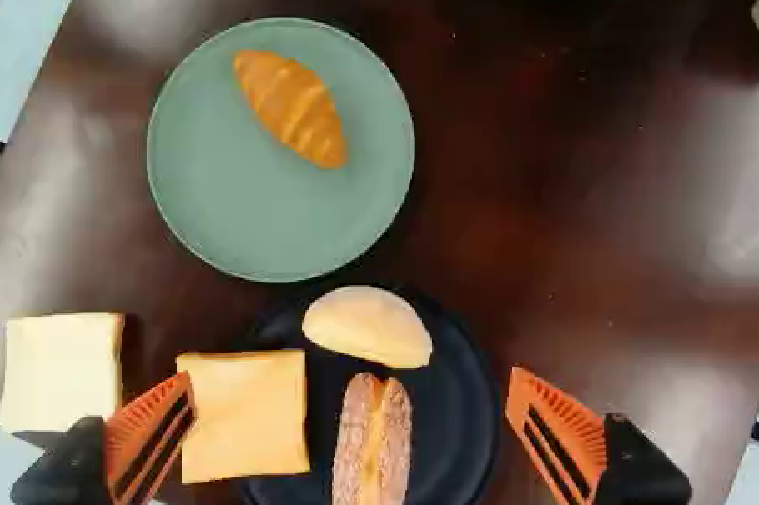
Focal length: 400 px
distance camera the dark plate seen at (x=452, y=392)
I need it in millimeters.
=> Roughly 380 mm.
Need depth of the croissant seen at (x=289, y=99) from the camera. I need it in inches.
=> The depth is 14.2 in.
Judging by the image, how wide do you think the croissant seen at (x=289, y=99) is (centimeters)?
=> Maybe 6.6 cm.
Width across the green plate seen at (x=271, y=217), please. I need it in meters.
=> 0.259 m
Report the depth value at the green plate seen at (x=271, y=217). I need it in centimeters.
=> Roughly 39.9 cm.
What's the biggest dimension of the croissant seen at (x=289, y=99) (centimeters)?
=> Probably 12.8 cm.
